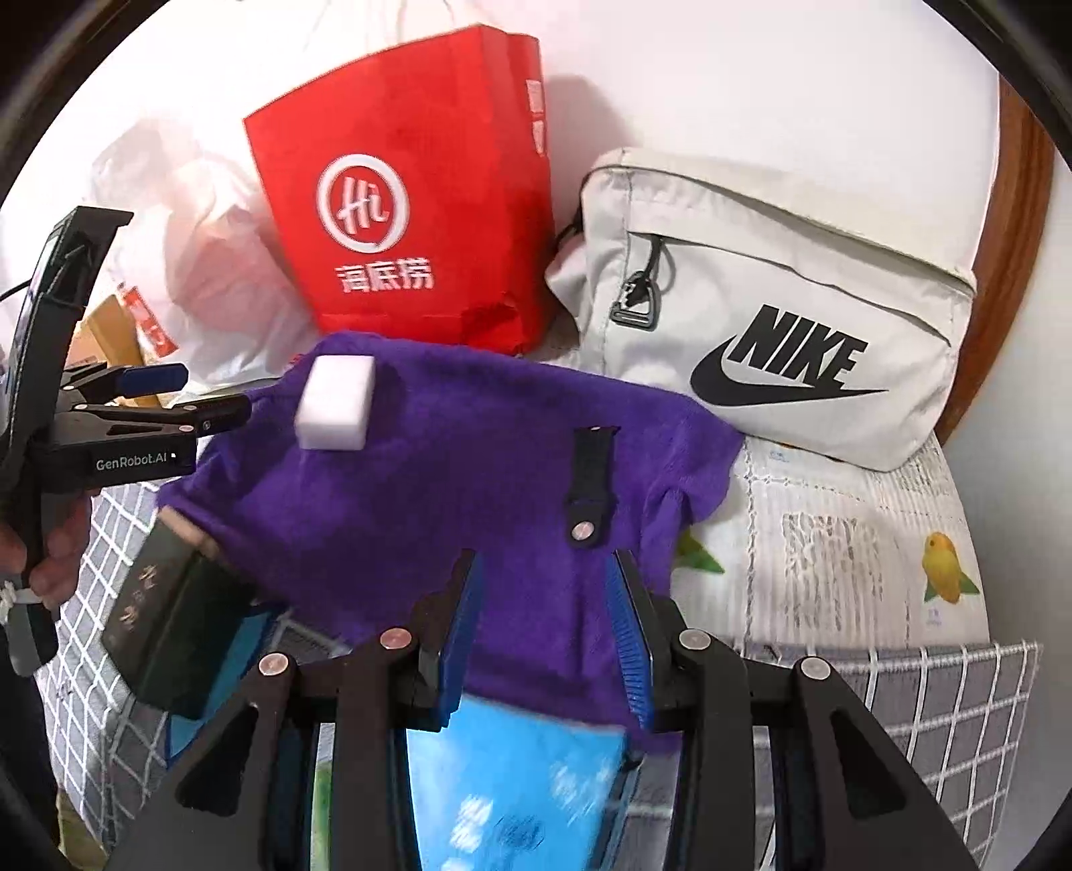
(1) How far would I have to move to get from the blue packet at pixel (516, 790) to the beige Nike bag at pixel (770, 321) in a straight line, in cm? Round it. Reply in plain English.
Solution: The beige Nike bag at pixel (770, 321) lies at a distance from the blue packet at pixel (516, 790) of about 27 cm.
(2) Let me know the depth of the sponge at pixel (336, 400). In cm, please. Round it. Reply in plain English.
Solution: The z-distance from the camera to the sponge at pixel (336, 400) is 28 cm.
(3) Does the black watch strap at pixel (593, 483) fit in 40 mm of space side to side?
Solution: yes
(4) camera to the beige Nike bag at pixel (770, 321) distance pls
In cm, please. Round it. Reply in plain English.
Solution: The depth of the beige Nike bag at pixel (770, 321) is 22 cm.
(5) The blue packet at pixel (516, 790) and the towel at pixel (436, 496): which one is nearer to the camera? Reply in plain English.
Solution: For the blue packet at pixel (516, 790) versus the towel at pixel (436, 496), closer to the camera is the blue packet.
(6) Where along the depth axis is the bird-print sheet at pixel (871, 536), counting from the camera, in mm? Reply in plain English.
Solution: The z-distance from the camera to the bird-print sheet at pixel (871, 536) is 216 mm.
